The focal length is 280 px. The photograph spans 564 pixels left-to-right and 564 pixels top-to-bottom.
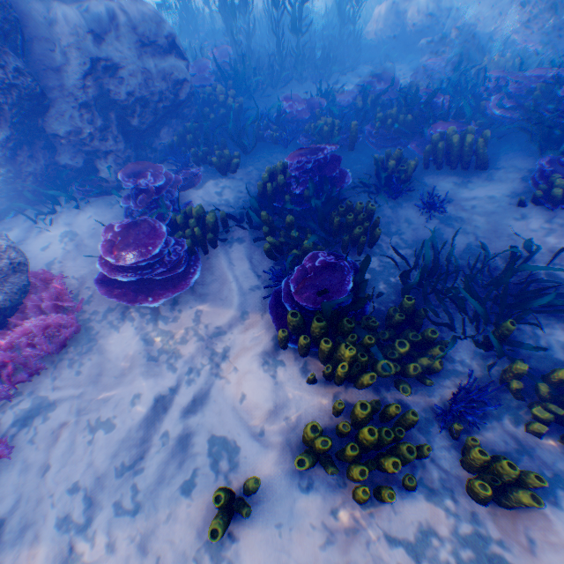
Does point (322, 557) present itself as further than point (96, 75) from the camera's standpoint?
No

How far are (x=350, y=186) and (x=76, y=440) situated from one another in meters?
6.41

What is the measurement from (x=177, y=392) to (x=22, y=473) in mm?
1829

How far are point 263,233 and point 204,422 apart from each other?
3180mm

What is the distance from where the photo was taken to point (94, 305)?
15.3ft

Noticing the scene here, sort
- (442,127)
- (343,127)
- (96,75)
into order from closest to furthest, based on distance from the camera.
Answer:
(96,75) < (442,127) < (343,127)

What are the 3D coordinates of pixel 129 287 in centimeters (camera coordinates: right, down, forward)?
(-247, 9, 456)

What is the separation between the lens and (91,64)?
548cm

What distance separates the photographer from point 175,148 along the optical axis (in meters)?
7.23

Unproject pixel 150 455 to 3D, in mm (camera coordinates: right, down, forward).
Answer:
(-1529, 2010, 3273)

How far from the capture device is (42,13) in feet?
16.4

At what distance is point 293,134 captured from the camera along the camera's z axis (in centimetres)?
850

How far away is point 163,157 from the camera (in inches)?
287

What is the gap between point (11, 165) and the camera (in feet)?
18.1

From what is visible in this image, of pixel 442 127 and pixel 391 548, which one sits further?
pixel 442 127

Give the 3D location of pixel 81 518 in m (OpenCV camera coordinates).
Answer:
(-2.09, 2.47, 2.95)

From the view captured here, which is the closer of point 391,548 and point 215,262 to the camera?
point 391,548

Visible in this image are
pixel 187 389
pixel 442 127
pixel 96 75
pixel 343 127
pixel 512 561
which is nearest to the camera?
pixel 512 561

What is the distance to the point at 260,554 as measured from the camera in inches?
107

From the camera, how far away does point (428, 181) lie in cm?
609

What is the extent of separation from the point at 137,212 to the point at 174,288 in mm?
2248

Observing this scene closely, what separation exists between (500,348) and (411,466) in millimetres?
1742

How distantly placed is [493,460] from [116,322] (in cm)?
514
